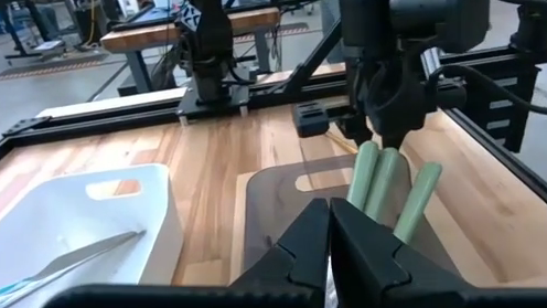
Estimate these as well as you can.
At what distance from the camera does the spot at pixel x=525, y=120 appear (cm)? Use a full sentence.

Measured from the camera, the spot at pixel x=525, y=120 is 67.2 centimetres away.

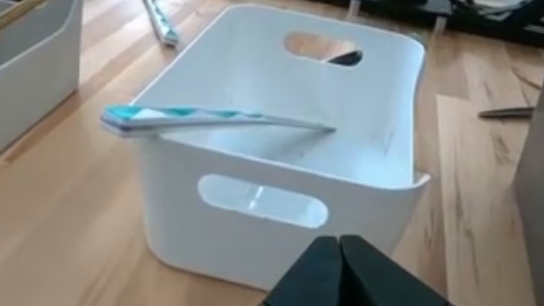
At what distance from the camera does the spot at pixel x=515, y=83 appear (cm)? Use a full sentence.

Measured from the camera, the spot at pixel x=515, y=83 is 54.7 centimetres away.

